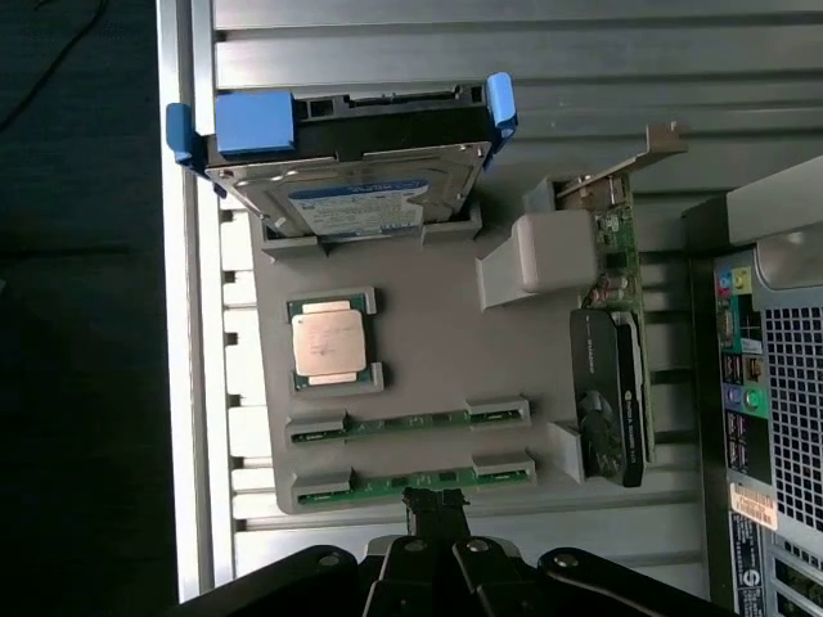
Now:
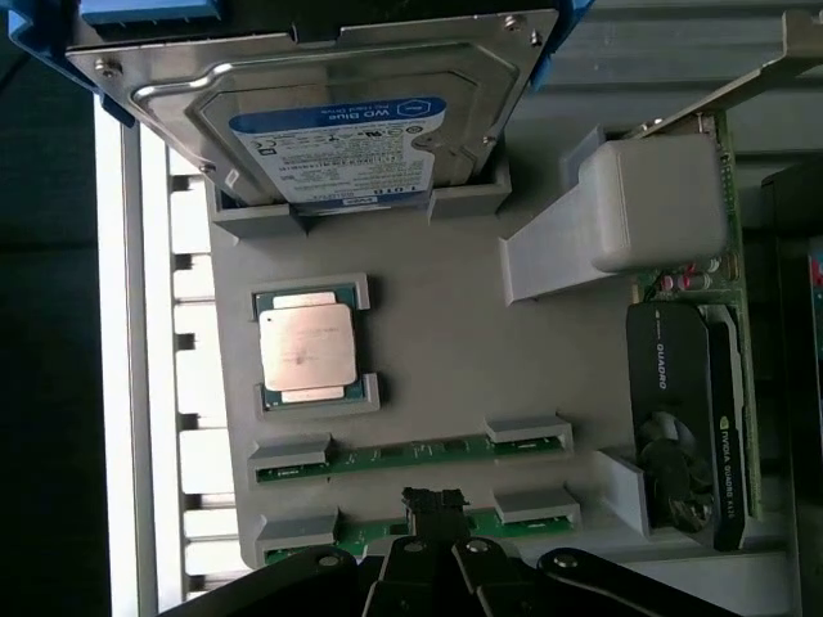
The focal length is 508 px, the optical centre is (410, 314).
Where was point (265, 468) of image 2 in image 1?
[297, 433]
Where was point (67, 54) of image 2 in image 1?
[206, 170]
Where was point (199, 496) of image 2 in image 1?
[243, 459]
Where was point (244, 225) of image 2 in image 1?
[282, 251]
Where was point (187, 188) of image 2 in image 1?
[232, 219]
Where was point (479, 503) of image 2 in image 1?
[460, 463]
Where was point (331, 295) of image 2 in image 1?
[346, 302]
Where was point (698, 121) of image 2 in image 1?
[610, 182]
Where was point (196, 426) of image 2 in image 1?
[240, 404]
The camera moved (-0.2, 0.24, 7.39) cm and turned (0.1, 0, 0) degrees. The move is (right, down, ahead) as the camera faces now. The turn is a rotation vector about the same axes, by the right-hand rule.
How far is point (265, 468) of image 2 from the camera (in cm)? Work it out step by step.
In image 1: (297, 433)
Lens distortion: small
Without the rotation = (297, 433) rotated by (-0.1, 0, 0) degrees = (297, 434)
Parallax in y = 434 - 468 = -34 px
Pixels from centre = 434 - 314 = 120 px
Depth = (focal length * move down - pixels from centre * move ahead) / parallax = (508 * 0.24 - 120 * 7.39) / (-34) = (121.92 - 886.8) / (-34) = -764.88 / (-34) = 22.5 cm
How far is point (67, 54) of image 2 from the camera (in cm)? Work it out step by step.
In image 1: (206, 170)
Lens distortion: small
Without the rotation = (206, 170) rotated by (-0.1, 0, 0) degrees = (206, 171)
Parallax in x = 206 - 67 = 139 px
Pixels from centre = 206 - 410 = -204 px
Depth = (focal length * move right - pixels from centre * move ahead) / parallax = (508 * (-0.2) - (-204) * 7.39) / 139 = (-101.6 - (-1507.56)) / 139 = 1405.96 / 139 = 10.1 cm
